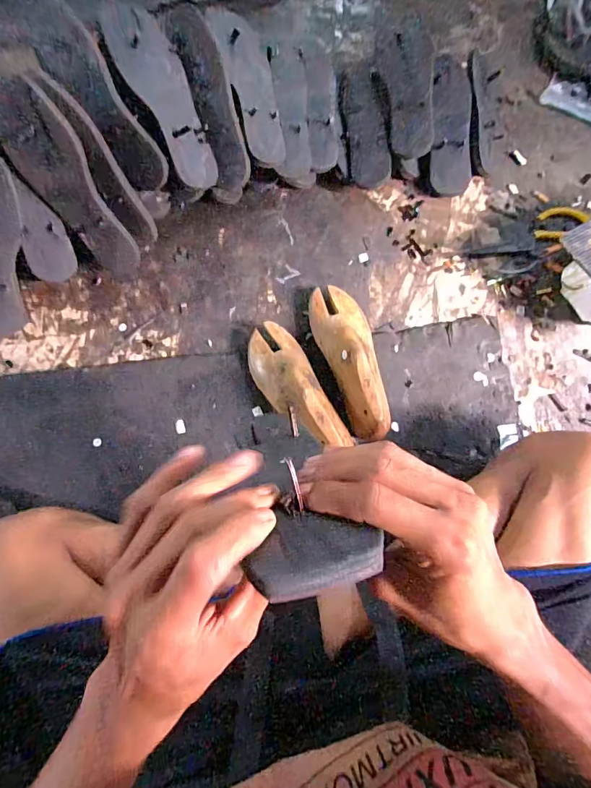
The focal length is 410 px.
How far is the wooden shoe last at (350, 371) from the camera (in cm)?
56.5
